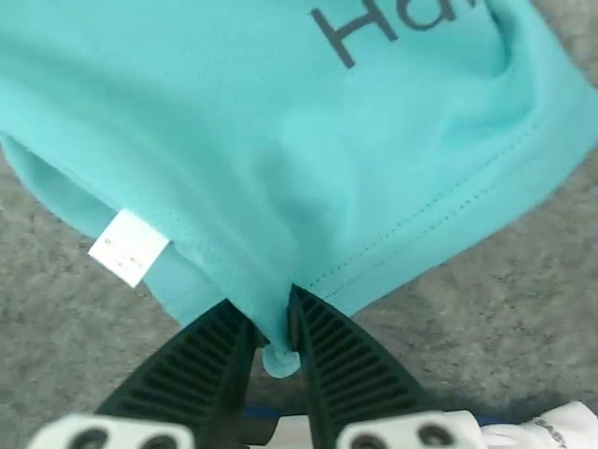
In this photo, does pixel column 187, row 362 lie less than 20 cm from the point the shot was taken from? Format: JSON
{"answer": true}

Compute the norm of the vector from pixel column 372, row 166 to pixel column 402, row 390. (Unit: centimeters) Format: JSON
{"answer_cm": 7.2}

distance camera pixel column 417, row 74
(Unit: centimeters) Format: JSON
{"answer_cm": 13.1}

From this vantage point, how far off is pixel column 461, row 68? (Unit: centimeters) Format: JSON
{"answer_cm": 13.1}

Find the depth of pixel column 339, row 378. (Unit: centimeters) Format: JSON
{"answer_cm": 9.1}

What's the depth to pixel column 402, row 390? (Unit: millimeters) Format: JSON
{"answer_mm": 86}

